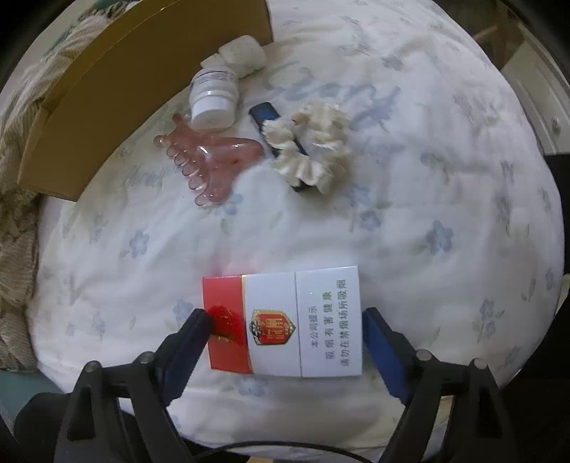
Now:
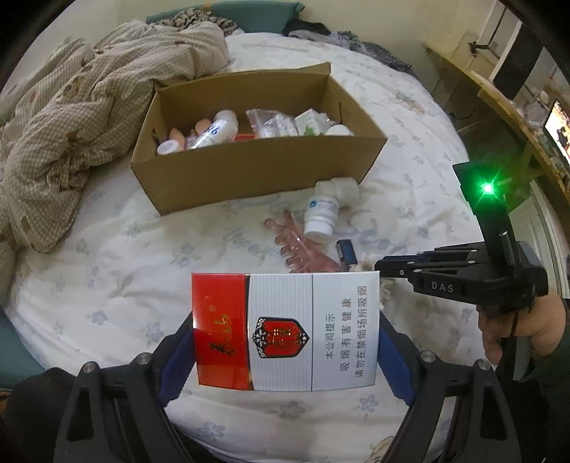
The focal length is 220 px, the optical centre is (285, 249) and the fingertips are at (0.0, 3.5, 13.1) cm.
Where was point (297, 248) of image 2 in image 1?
[191, 149]
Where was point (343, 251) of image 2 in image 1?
[259, 119]
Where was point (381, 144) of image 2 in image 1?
out of view
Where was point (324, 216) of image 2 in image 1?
[211, 89]
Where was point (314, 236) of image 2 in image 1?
[207, 121]
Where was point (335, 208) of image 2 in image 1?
[227, 76]
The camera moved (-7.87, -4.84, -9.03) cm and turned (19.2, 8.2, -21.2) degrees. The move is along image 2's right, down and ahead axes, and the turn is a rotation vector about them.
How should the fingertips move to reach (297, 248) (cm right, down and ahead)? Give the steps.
Same point in image 1: (191, 149)
Lens distortion: noticeable, but triangulation still works here
With the camera's turn undone = (191, 149) rotated by (-19.2, -8.2, 21.2) degrees = (193, 194)
Parallax in x = 193 − 297 = -104 px
Pixels from centre = 193 − 285 = -92 px
Depth = (focal length × move right − pixels from centre × move ahead) ÷ parallax = (220 × (-7.87) − (-92) × (-9.03)) ÷ (-104) = (-1731.4 − 830.76) ÷ (-104) = -2562.16 ÷ (-104) = 24.6 cm
Right of the camera = (x − centre x) × depth ÷ focal length = (297 − 285) × 24.6 ÷ 220 = 1.3 cm
Down from the camera = (y − centre y) × depth ÷ focal length = (248 − 249) × 24.6 ÷ 220 = -0.1 cm
From the fingertips = (right, down, depth) − fingertips = (1.3, -0.1, 24.6) − (0.0, 3.5, 13.1) = (1.3, -3.6, 11.5) cm
If I closed now, would that point be between the fingertips? no
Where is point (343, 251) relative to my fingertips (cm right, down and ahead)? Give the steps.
Same point in image 1: (259, 119)
Lens distortion: noticeable, but triangulation still works here
With the camera's turn undone = (259, 119) rotated by (-19.2, -8.2, 21.2) degrees = (263, 197)
Parallax in x = 263 − 343 = -80 px
Pixels from centre = 263 − 285 = -22 px
Depth = (focal length × move right − pixels from centre × move ahead) ÷ parallax = (220 × (-7.87) − (-22) × (-9.03)) ÷ (-80) = (-1731.4 − 198.66) ÷ (-80) = -1930.06 ÷ (-80) = 24.1 cm
Right of the camera ≈ 6.5 cm
Down from the camera ≈ 0.3 cm
From the fingertips = (right, down, depth) − fingertips = (6.5, 0.3, 24.1) − (0.0, 3.5, 13.1) = (6.5, -3.2, 11.0) cm
If I closed now, would that point be between the fingertips? no
